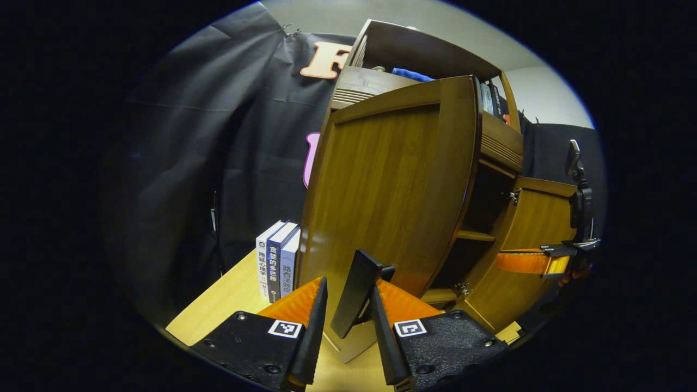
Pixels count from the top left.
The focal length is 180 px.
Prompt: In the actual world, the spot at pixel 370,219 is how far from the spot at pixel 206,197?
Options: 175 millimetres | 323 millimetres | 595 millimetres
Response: 595 millimetres

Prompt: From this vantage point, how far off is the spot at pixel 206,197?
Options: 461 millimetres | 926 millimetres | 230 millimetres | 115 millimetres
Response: 461 millimetres

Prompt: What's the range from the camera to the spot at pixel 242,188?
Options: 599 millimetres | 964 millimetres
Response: 599 millimetres

